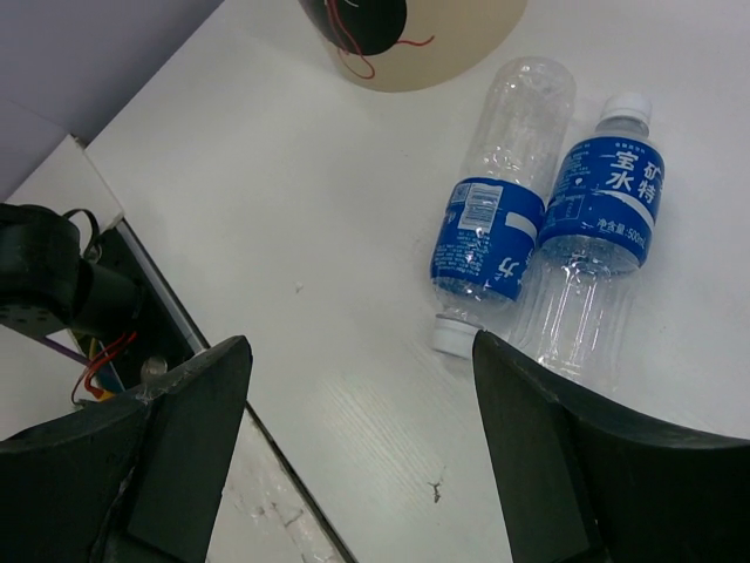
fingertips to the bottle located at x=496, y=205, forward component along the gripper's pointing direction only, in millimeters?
139 mm in the pointing direction.
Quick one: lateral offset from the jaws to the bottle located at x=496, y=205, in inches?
That's 3.1 in right.
